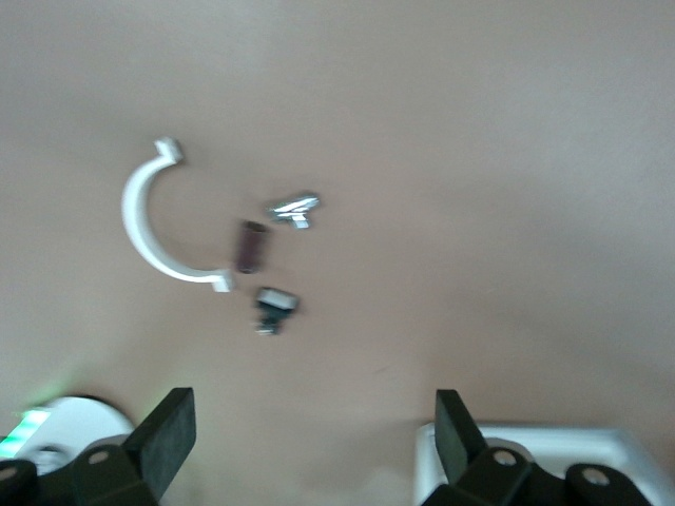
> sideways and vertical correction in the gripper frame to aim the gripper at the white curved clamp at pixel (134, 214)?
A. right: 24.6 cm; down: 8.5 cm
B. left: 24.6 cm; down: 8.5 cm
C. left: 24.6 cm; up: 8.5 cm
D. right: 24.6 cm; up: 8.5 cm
C. left: 24.6 cm; up: 8.5 cm
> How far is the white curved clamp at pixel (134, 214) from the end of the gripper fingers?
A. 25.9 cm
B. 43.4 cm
B. 43.4 cm
